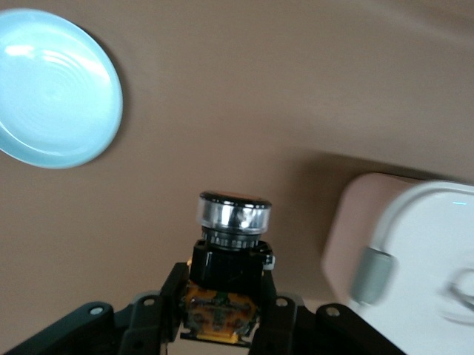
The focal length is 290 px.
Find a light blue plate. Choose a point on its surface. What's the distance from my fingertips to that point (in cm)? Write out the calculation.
Where the fingertips would meet: at (221, 289), depth ~ 16.4 cm
Light blue plate: at (61, 92), depth ~ 35.9 cm
Forward = object depth - fingertip depth = 35.9 - 16.4 = 19.5 cm
Right of the fingertips ~ -21.4 cm
Down from the fingertips ~ -17.4 cm
Total distance = sqrt(forward**2 + right**2 + down**2) = sqrt(19.5**2 + (-21.4)**2 + (-17.4)**2) = 33.8 cm
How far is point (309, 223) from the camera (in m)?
0.455
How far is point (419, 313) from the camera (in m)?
0.332
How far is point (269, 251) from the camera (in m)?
0.137
